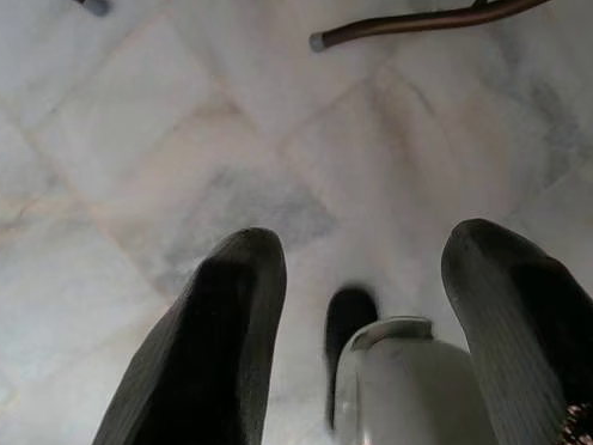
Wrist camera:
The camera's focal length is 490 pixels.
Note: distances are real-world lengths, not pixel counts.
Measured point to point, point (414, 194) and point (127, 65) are 455 mm apart.
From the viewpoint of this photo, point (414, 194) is 679 mm away.
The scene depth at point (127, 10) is 728 mm.
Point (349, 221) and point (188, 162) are 244 mm apart.
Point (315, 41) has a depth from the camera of 693 mm.
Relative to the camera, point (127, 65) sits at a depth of 721 mm.
